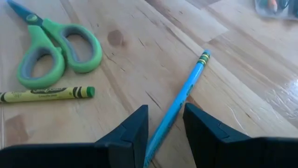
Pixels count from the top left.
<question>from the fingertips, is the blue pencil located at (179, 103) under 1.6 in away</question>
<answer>Yes.</answer>
